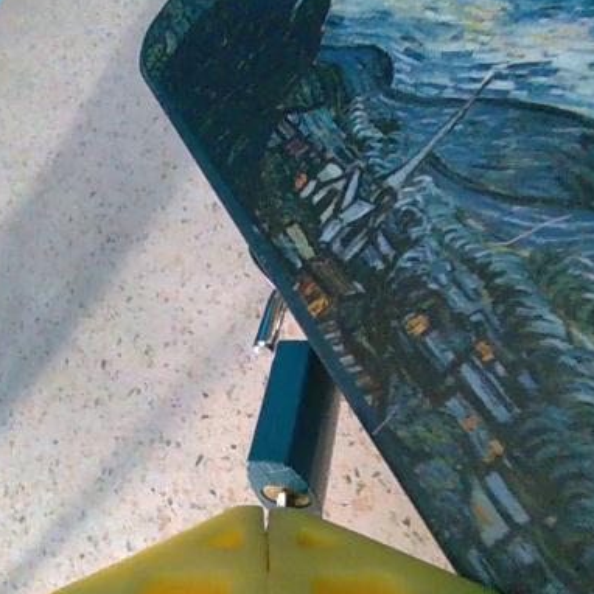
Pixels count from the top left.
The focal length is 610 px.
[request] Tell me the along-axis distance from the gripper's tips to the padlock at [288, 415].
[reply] The padlock at [288, 415]: 1.4 centimeters.
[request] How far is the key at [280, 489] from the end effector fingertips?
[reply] roughly 0.9 centimeters
